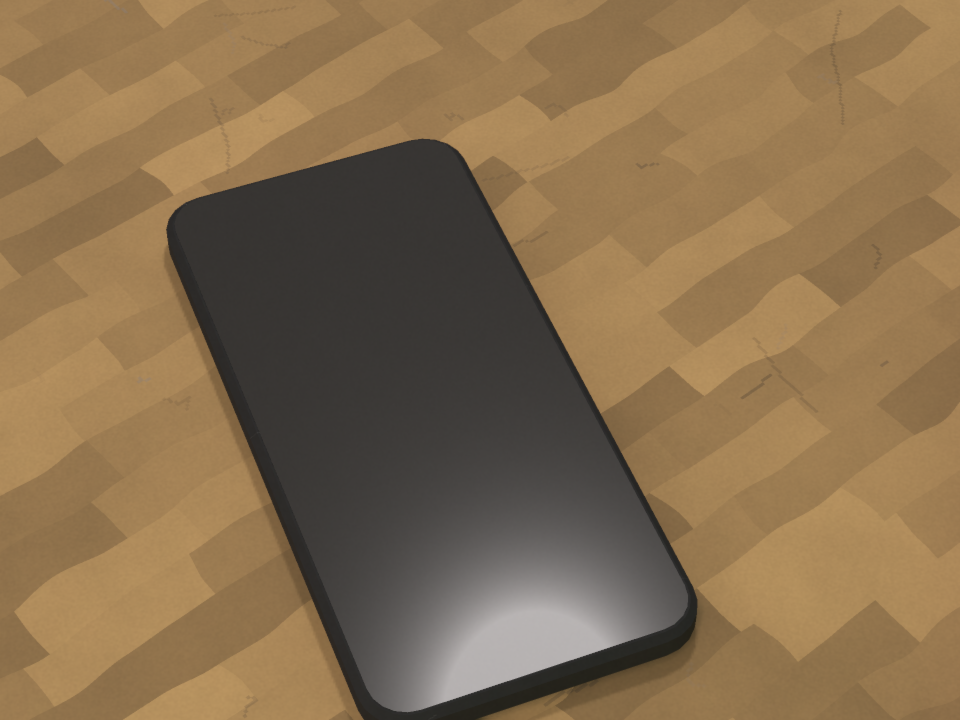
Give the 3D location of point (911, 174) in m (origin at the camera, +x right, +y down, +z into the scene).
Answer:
(0.101, -0.043, 0.559)

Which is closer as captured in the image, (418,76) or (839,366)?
(839,366)

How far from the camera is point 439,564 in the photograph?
0.48 m

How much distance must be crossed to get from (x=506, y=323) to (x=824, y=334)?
0.07 meters

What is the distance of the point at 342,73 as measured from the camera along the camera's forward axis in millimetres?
578

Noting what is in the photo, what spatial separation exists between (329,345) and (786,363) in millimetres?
100

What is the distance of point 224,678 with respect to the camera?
0.47 metres

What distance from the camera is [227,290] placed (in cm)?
52.3

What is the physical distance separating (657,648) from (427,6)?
197 mm

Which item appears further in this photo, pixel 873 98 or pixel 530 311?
pixel 873 98

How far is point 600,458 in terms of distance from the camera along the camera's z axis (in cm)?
49.5

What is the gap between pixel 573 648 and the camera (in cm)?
46.5

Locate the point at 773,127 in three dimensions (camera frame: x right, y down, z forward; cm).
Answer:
(7.0, -5.5, 56.8)

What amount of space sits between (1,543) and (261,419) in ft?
0.19

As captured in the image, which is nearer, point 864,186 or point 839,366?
point 839,366

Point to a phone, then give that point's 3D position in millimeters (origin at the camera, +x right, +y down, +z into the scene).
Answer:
[426, 437], at (-11, 16, 498)

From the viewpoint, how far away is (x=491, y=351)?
0.51 m

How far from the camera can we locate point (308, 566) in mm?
478
